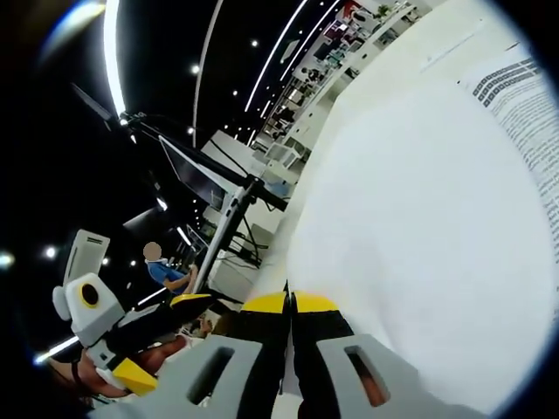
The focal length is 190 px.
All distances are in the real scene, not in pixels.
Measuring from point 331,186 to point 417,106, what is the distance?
0.635ft

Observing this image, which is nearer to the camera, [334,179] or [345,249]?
[345,249]

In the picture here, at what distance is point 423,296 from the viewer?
0.257ft

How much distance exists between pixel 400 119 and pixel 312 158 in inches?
14.79

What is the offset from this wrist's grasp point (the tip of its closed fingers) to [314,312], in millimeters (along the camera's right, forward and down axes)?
(10, -41, -11)

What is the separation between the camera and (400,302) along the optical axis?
0.09 m

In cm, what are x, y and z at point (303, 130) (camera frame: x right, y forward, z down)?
(25.0, 251.6, -122.6)

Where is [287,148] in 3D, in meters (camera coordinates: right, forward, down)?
(0.022, 3.013, -1.107)

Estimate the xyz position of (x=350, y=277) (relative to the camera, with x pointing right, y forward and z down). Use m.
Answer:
(0.058, 0.154, 0.058)

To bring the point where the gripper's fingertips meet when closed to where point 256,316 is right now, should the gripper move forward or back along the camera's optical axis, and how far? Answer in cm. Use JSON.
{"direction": "back", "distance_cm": 4.5}

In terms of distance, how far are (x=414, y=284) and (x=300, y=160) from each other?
3.26 metres

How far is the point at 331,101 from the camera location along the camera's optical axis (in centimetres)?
237.2

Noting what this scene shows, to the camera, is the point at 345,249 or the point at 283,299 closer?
the point at 283,299

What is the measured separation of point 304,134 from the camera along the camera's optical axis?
101.00 inches

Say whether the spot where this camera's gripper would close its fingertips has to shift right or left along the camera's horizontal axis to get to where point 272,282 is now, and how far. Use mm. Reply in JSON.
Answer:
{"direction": "left", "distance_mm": 30}

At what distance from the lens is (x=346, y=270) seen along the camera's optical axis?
0.17 m

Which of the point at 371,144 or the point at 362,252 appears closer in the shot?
the point at 362,252

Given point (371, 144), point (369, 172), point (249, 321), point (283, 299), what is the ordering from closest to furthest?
point (249, 321), point (283, 299), point (369, 172), point (371, 144)

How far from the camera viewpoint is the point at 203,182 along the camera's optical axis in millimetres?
433

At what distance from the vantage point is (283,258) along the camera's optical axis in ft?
1.08

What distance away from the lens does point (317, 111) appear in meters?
2.18

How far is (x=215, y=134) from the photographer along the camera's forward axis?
4.47 m

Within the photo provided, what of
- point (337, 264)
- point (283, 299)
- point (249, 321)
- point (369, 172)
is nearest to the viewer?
point (249, 321)

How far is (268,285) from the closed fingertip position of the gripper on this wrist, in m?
0.22

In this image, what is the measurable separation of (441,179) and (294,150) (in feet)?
10.06

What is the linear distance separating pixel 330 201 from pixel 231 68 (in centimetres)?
448.2

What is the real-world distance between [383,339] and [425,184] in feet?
0.40
